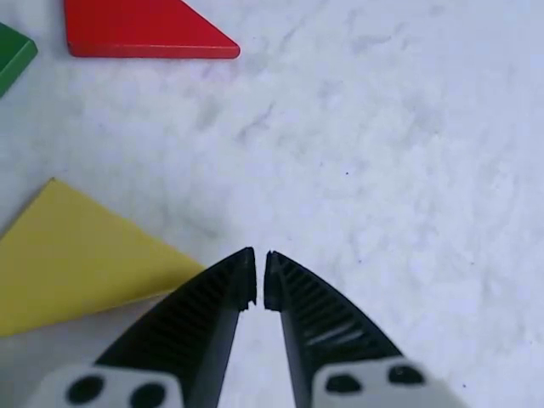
Please tell me the depth of the spot at pixel (376, 341) as seen from the camera. Use a full sentence.

The distance from the camera to the spot at pixel (376, 341) is 9.0 cm.

does the camera sit more than 27 cm from the big yellow triangle at pixel (69, 256)
True or false?

False

The big yellow triangle at pixel (69, 256) to the spot at pixel (481, 225), how far? Use a full sentence.

The real-world distance between the big yellow triangle at pixel (69, 256) and the spot at pixel (481, 225) is approximately 18.4 cm.

Determine whether the spot at pixel (485, 291) is located at a distance greater than 10 cm from the camera. True or false?

True

